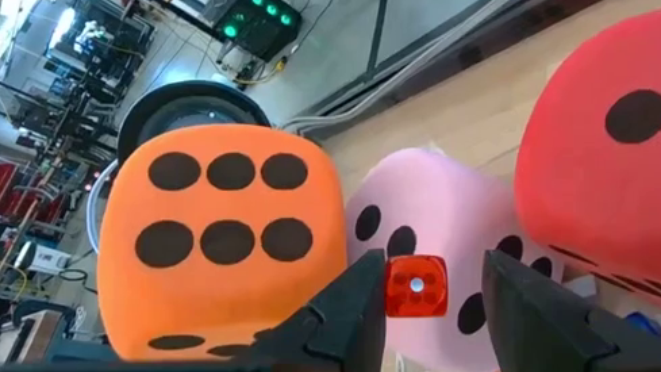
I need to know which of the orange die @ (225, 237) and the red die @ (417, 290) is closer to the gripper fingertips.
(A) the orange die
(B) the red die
(B)
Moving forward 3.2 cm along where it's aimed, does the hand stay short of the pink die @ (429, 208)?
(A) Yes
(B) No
(A)
